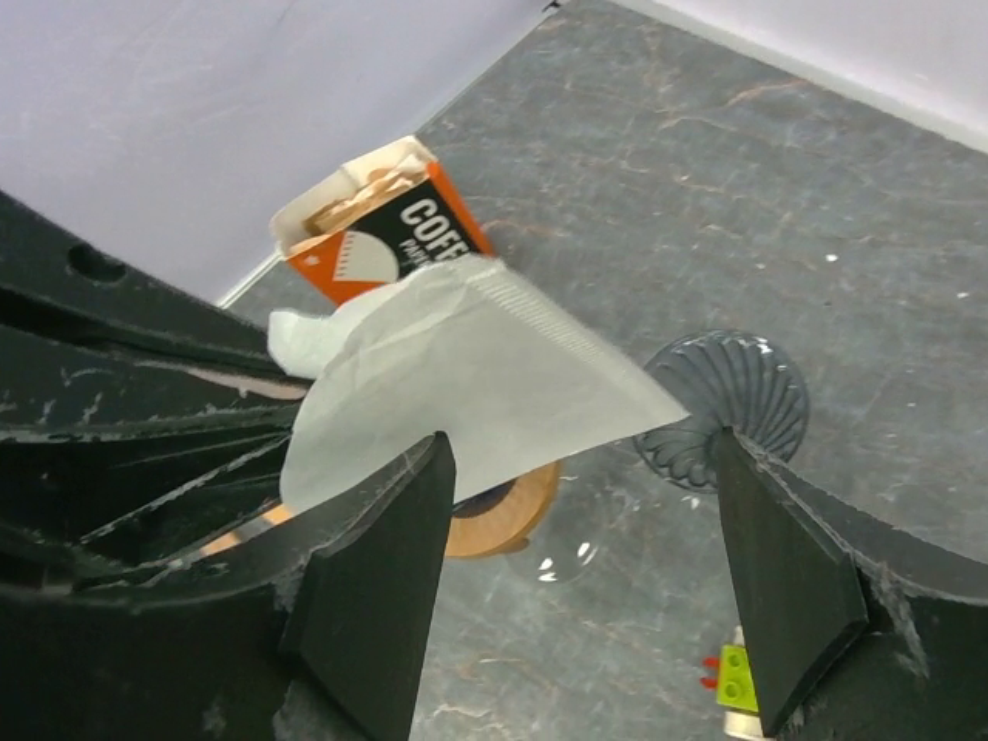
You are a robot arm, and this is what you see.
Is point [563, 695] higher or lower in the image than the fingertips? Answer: lower
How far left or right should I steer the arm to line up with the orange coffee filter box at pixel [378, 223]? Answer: left by 0.165 m
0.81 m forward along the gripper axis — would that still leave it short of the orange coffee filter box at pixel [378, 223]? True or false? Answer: false
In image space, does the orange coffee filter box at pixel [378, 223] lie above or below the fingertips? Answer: above
